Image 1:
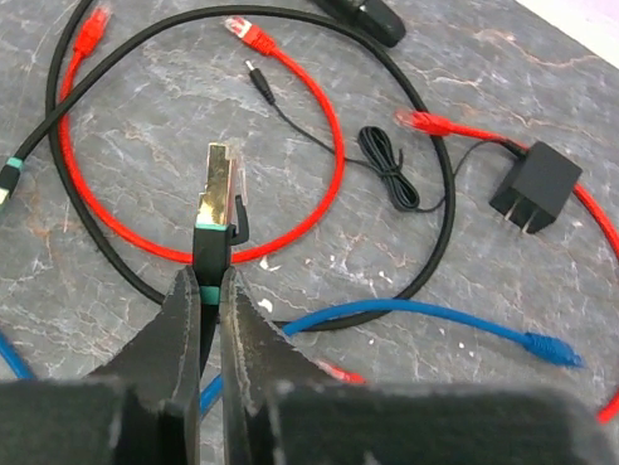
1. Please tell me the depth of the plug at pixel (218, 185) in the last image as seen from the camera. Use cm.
approximately 14 centimetres
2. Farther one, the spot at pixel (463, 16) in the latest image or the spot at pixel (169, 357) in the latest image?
the spot at pixel (463, 16) in the latest image
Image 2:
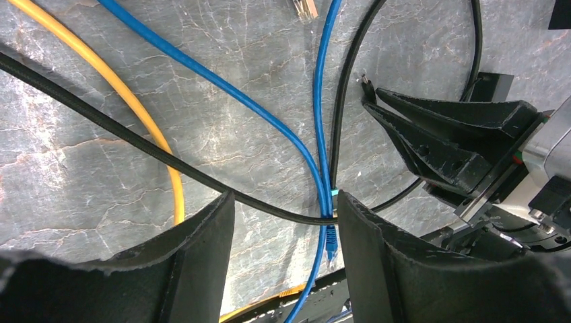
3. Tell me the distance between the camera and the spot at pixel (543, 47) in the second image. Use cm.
approximately 41 centimetres
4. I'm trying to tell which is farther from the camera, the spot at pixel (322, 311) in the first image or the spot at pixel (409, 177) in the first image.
the spot at pixel (409, 177) in the first image
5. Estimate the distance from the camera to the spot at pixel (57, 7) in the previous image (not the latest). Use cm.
approximately 35 centimetres
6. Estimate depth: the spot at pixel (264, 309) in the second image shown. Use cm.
approximately 30 centimetres
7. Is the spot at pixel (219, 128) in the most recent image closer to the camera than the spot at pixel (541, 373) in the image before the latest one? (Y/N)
Y
